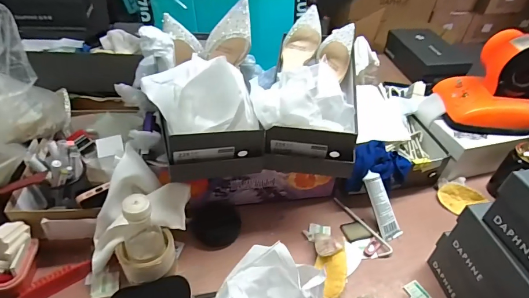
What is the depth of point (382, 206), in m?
0.72
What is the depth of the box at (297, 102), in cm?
65.9
